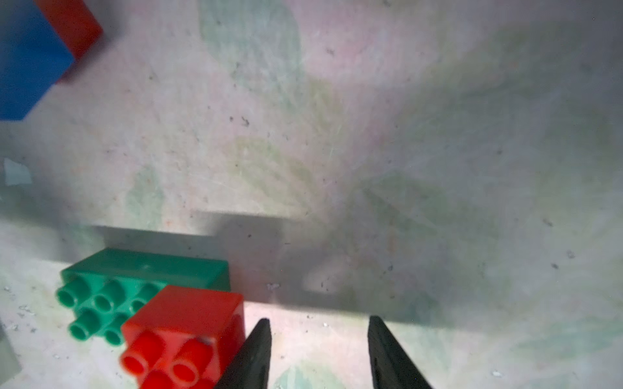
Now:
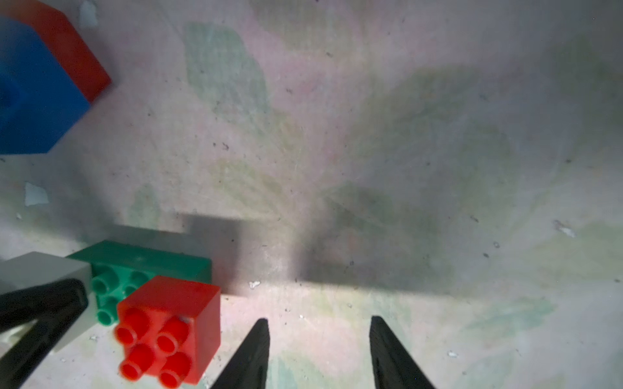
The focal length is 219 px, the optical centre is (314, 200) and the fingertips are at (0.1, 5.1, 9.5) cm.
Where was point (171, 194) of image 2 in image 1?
[177, 179]
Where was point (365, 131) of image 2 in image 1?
[424, 107]
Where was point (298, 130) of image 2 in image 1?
[338, 104]
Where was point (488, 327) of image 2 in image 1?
[543, 347]
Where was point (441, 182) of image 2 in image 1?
[513, 175]
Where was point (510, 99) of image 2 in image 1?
[619, 72]
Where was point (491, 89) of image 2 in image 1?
[597, 58]
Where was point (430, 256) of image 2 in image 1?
[486, 265]
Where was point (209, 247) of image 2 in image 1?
[222, 244]
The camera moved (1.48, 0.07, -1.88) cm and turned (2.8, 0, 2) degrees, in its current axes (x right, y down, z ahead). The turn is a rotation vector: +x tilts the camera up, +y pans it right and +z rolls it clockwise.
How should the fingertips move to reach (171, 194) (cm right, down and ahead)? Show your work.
In image 1: (177, 179)
Lens distortion: small
Without the rotation = (177, 179) rotated by (-2.8, 0, -2) degrees = (177, 195)
Parallax in x = 177 - 171 = 6 px, too small to triangulate
Depth ~ 11.4 cm
Right of the camera = (x - centre x) * depth / focal length = (171 - 314) * 11.4 / 219 = -7.4 cm
Down from the camera = (y - centre y) * depth / focal length = (194 - 200) * 11.4 / 219 = -0.3 cm
From the fingertips = (right, down, depth) - fingertips = (-7.4, -0.3, 11.4) - (0.1, 5.1, 9.5) = (-7.5, -5.4, 1.9) cm
Would the fingertips close on that exact spot? no
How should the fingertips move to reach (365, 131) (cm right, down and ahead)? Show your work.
In image 1: (424, 107)
Lens distortion: small
Without the rotation = (424, 107) rotated by (-2.8, 0, -2) degrees = (419, 116)
Parallax in x = 419 - 365 = 54 px
Pixels from centre = 419 - 314 = 105 px
Depth = (focal length * move right - pixels from centre * move ahead) / parallax = (219 * 1.48 - 105 * (-1.88)) / 54 = (324.12 - (-197.4)) / 54 = 521.52 / 54 = 9.7 cm
Right of the camera ~ 2.3 cm
Down from the camera ~ -2.8 cm
From the fingertips = (right, down, depth) - fingertips = (2.3, -2.8, 9.7) - (0.1, 5.1, 9.5) = (2.2, -7.9, 0.2) cm
Would the fingertips close on that exact spot? no
